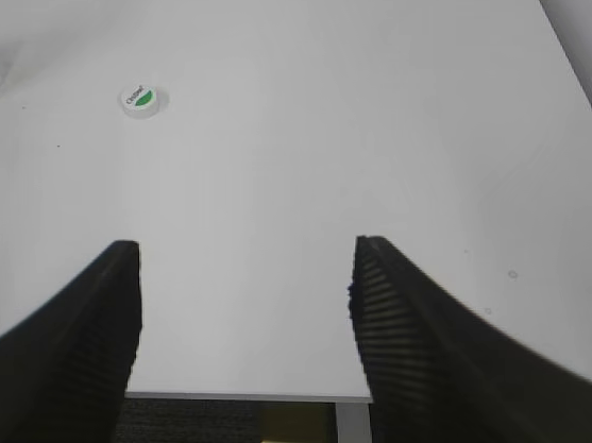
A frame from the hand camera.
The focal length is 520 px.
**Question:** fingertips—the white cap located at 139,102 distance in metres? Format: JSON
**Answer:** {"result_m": 0.350}

